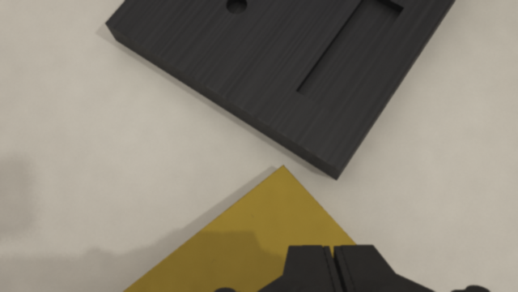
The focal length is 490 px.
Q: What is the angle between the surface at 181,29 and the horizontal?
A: 0 degrees
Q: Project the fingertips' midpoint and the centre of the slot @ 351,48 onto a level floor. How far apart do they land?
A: 3.1 inches
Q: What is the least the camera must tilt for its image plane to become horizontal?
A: 19 degrees
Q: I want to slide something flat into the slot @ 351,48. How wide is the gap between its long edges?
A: 0.5 inches
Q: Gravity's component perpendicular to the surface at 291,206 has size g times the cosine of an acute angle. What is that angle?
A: 9 degrees
